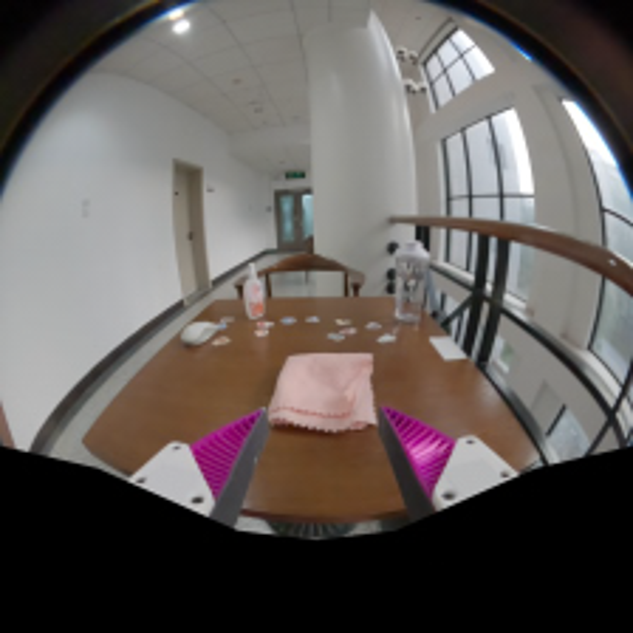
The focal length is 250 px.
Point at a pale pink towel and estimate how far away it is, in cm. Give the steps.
Position in the image: (320, 391)
Edges: (275, 392), (371, 392)
Size in pixels = 371 - 275 = 96 px
Physical size ≈ 14.4 cm
Depth = focal length × physical size / size in pixels = 250 × 14.4 / 96 = 37.5 cm
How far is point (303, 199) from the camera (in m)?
6.99
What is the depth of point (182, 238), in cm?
329.0
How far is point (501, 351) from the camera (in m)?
2.63
